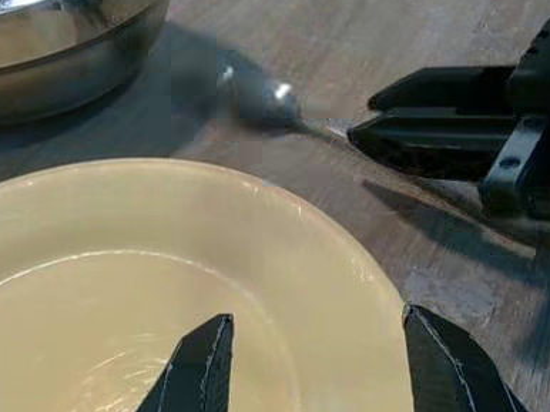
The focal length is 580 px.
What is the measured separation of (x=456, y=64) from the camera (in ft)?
1.019

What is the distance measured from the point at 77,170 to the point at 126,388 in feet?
0.301

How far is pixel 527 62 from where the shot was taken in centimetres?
19.3

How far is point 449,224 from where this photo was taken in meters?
0.232

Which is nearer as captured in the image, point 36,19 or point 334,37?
point 36,19

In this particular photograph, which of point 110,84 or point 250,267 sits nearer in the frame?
point 250,267

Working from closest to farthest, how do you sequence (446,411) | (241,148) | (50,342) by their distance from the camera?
(446,411) < (50,342) < (241,148)

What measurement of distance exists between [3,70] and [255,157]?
11.4 centimetres

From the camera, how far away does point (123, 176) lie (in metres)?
0.229

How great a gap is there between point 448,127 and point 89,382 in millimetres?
160

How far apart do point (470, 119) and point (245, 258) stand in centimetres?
9.8

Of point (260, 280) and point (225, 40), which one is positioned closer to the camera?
point (260, 280)

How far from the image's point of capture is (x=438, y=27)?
1.105 ft

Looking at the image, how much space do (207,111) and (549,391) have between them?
197 mm

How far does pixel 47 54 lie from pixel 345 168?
0.138m

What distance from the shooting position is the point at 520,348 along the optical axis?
7.64 inches

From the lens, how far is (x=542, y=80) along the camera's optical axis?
7.27 inches

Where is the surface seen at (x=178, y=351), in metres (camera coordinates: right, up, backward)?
(-0.015, -0.022, -0.087)

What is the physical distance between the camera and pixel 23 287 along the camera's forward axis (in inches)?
8.34

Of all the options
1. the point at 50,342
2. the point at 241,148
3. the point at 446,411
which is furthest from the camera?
the point at 241,148

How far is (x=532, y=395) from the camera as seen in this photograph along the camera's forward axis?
0.183 metres

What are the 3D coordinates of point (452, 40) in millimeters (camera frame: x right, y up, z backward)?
(97, 90, -327)

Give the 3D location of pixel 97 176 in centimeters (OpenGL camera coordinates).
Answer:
(-7.0, 1.2, -23.0)
